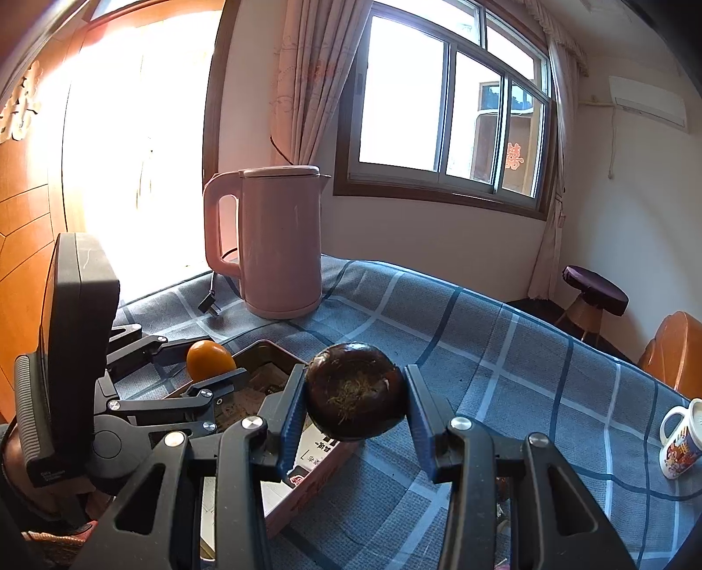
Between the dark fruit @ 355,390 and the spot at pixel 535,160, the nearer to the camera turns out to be the dark fruit @ 355,390.
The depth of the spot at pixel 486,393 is 11.7 inches.
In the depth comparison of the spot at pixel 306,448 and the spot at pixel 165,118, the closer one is the spot at pixel 306,448.
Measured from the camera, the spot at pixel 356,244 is 49.1 inches away.
